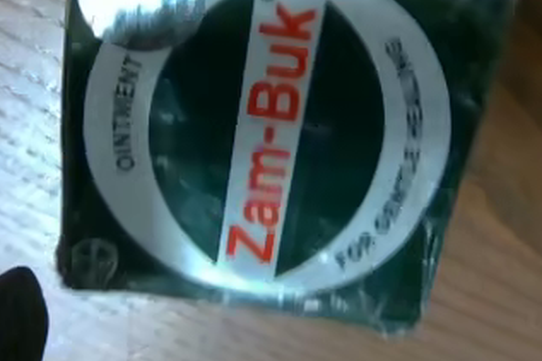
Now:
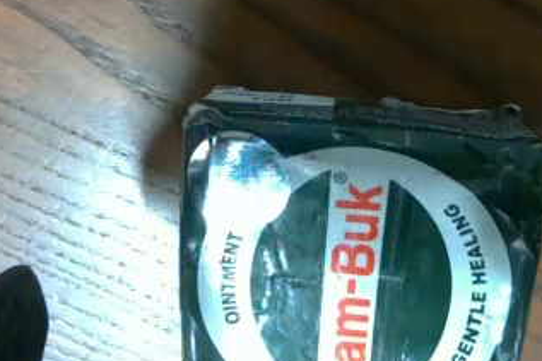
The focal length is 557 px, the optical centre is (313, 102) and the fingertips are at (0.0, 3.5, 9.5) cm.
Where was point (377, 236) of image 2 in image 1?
[304, 74]
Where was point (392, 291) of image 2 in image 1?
[316, 143]
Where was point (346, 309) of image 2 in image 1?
[261, 160]
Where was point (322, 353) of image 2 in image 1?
[229, 210]
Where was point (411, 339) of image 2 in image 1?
[332, 199]
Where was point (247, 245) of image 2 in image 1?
[147, 73]
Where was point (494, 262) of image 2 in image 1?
[434, 113]
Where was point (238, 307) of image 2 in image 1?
[133, 150]
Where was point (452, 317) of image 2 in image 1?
[380, 174]
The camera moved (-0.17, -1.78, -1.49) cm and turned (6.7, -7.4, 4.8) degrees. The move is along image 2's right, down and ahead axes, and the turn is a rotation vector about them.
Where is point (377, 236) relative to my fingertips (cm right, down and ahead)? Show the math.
Same point in image 1: (304, 74)
Lens distortion: small
With the camera's turn undone = (304, 74) rotated by (-6.7, 7.4, -4.8) degrees = (377, 137)
Disparity in y = 137 − 236 = -99 px
Pixels from centre = 137 − 102 = 35 px
Depth = (focal length × move down − pixels from centre × move ahead) / disparity = (557 × (-1.78) − 35 × (-1.49)) / (-99) = (-991.46 − (-52.15)) / (-99) = -939.31 / (-99) = 9.5 cm
Right of the camera = (x − centre x) × depth / focal length = (377 − 313) × 9.5 / 557 = 1.1 cm
Down from the camera = (y − centre y) × depth / focal length = (236 − 102) × 9.5 / 557 = 2.3 cm
From the fingertips = (right, down, depth) − fingertips = (1.1, 2.3, 9.5) − (0.0, 3.5, 9.5) = (1.1, -1.2, 0.0) cm
Between the fingers? maybe
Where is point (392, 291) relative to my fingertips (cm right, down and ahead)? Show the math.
Same point in image 1: (316, 143)
Lens distortion: small
With the camera's turn undone = (316, 143) rotated by (-6.7, 7.4, -4.8) degrees = (395, 207)
Disparity in y = 207 − 291 = -84 px
Pixels from centre = 207 − 102 = 105 px
Depth = (focal length × move down − pixels from centre × move ahead) / disparity = (557 × (-1.78) − 105 × (-1.49)) / (-84) = (-991.46 − (-156.45)) / (-84) = -835.01 / (-84) = 9.9 cm
Right of the camera = (x − centre x) × depth / focal length = (392 − 313) × 9.9 / 557 = 1.4 cm
Down from the camera = (y − centre y) × depth / focal length = (291 − 102) × 9.9 / 557 = 3.4 cm
From the fingertips = (right, down, depth) − fingertips = (1.4, 3.4, 9.9) − (0.0, 3.5, 9.5) = (1.4, -0.1, 0.4) cm
Between the fingers? yes
